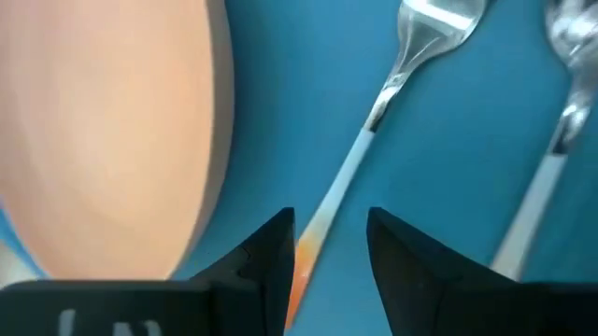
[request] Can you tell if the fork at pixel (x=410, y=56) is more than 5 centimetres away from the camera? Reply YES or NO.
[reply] YES
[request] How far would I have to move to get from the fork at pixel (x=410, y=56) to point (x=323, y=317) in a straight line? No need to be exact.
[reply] I'd say 13 centimetres.
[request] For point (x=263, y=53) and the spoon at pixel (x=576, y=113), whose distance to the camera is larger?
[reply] Point (x=263, y=53) sits farther back.
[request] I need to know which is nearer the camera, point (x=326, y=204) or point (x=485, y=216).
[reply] That would be point (x=485, y=216).
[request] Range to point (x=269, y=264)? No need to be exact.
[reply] Point (x=269, y=264) sits about 6 centimetres away.
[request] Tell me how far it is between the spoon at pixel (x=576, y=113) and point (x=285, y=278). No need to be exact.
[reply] It's about 10 centimetres.
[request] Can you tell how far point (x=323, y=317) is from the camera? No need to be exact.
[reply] 15 centimetres.
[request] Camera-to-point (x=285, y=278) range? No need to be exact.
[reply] Estimated at 8 centimetres.
